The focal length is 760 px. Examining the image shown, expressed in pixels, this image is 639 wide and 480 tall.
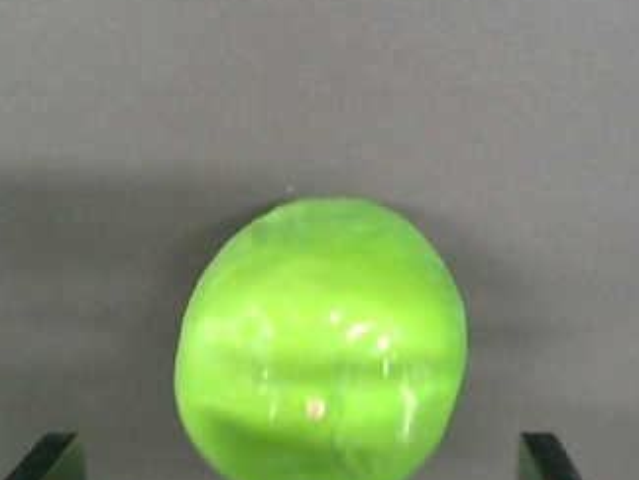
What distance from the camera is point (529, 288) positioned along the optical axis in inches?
9.32

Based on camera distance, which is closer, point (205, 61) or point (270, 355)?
point (270, 355)

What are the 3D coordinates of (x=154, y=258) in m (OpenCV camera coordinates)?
(-0.051, 0.006, 0.240)

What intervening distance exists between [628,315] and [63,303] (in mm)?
178

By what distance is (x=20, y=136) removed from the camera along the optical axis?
0.231 m

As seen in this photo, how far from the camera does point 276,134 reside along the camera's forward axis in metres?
0.227

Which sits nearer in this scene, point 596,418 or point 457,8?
point 457,8

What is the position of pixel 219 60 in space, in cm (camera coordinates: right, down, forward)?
(-3.0, -5.3, 22.2)

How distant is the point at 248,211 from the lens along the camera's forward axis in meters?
0.234

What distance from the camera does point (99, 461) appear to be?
25.9cm

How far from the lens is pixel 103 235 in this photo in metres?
0.238

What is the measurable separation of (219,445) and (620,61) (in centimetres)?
15.4

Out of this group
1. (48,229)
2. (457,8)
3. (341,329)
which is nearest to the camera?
(341,329)

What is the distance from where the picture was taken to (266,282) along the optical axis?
0.581 ft

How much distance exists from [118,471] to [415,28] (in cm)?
17.3

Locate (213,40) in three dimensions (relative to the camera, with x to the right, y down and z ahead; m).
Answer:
(-0.031, -0.059, 0.221)

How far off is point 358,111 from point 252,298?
7.5 cm

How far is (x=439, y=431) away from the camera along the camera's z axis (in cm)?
19.1

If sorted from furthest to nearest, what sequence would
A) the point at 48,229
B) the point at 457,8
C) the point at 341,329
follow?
the point at 48,229 → the point at 457,8 → the point at 341,329

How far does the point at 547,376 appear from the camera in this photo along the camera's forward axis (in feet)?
0.802

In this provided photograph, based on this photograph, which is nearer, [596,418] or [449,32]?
[449,32]

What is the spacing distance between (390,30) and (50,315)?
0.139 m

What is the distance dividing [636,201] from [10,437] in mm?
215
